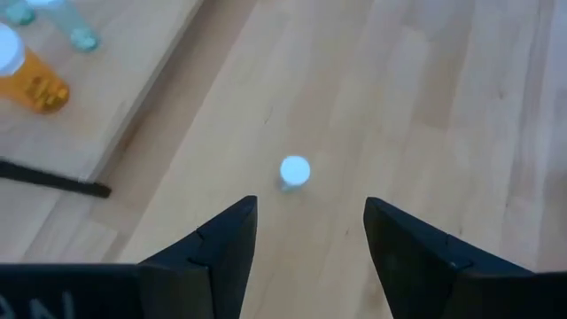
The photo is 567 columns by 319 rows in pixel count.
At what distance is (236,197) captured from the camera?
301 millimetres

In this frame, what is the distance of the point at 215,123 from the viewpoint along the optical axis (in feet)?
1.043

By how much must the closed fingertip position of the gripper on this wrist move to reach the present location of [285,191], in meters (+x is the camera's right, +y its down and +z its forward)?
(-0.011, 0.013, 0.200)

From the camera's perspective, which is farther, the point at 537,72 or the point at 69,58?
the point at 537,72

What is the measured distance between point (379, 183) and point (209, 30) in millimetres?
272

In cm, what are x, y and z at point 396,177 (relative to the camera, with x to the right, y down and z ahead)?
(12.7, 1.8, 33.0)

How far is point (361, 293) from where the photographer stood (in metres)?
0.293

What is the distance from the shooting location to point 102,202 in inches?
11.13

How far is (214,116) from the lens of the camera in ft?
1.049

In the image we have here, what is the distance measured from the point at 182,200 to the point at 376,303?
0.224m

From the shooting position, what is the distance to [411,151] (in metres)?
0.341

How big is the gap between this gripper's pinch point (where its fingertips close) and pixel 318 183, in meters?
0.208

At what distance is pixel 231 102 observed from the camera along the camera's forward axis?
0.327 m

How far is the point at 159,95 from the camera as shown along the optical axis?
0.317 m

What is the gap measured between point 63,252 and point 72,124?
121mm

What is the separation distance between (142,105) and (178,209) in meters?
0.122

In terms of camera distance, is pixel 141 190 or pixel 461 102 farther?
pixel 461 102

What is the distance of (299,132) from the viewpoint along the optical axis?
328 mm

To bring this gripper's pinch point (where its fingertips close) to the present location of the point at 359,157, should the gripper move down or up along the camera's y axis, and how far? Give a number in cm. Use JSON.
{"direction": "up", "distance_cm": 2.5}

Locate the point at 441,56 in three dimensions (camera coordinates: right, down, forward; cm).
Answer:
(20.9, -14.2, 38.2)

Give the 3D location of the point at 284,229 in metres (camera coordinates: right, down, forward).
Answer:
(-0.001, 0.070, 0.299)

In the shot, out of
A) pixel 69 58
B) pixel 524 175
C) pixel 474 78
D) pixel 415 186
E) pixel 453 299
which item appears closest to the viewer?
pixel 453 299

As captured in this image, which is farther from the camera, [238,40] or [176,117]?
[238,40]

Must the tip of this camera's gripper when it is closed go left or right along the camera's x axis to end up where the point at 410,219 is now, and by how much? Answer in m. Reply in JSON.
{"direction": "right", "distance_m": 0.026}

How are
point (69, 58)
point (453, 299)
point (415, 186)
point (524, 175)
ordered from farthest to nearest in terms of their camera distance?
point (524, 175) → point (415, 186) → point (69, 58) → point (453, 299)

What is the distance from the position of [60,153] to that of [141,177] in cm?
7.0

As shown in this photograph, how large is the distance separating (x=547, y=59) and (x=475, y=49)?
11.2cm
